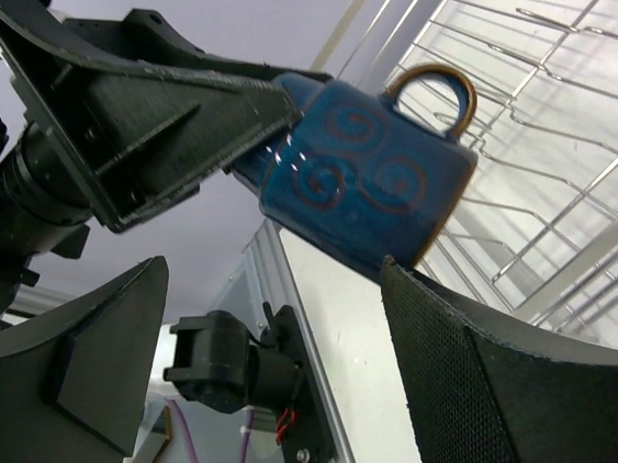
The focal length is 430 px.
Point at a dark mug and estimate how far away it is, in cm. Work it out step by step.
Pixel: (368, 183)
Edge pixels: (303, 113), (458, 199)
Apparent span = √((458 − 303)² + (199 − 113)²) = 177 px
Physical span ≈ 5.9 cm
Distance from the camera = focal length × physical span / apparent span = 430 × 5.9 / 177 = 14.3 cm
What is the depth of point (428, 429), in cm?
10.5
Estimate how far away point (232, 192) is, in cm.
69.3
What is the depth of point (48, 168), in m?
0.206
